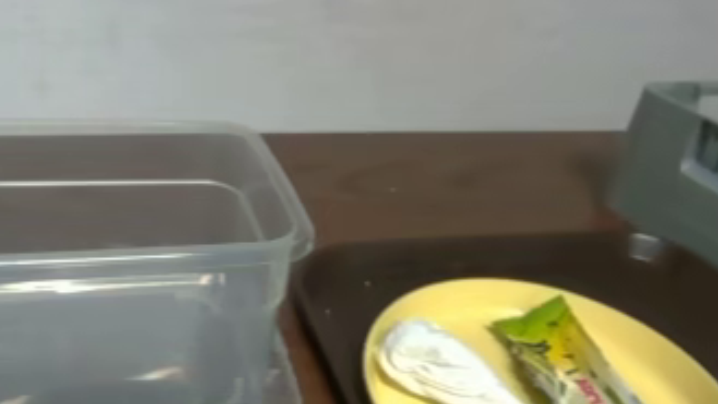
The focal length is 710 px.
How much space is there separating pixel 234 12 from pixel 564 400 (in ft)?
1.30

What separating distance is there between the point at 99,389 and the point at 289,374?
100mm

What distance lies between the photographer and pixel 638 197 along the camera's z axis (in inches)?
22.84

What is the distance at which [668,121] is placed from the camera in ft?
1.82

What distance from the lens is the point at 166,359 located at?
0.28 metres

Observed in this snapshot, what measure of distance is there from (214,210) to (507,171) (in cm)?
34.0

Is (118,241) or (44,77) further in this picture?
(44,77)

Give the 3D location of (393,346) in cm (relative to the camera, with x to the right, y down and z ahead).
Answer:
(1.7, 7.3, 35.8)

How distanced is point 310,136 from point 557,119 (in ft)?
0.89

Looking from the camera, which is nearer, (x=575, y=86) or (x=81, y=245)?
(x=81, y=245)

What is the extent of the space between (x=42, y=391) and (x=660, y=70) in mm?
705

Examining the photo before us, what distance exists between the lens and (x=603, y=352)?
0.41 metres

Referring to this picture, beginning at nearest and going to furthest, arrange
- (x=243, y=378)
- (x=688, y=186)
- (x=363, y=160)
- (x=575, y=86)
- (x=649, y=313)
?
(x=243, y=378), (x=649, y=313), (x=688, y=186), (x=363, y=160), (x=575, y=86)

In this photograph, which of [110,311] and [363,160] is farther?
[363,160]

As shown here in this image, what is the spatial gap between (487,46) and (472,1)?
4.8 centimetres

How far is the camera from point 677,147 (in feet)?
1.79

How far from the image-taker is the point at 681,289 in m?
0.50

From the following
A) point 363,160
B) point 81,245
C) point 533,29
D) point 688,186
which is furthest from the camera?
point 533,29

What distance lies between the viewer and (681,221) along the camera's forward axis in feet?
1.79

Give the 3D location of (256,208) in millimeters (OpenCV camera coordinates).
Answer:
(-50, 3, 339)

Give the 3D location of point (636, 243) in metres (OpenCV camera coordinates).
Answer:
(0.199, 0.031, 0.528)

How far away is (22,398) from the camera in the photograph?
0.27m

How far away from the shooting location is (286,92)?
62.8 cm
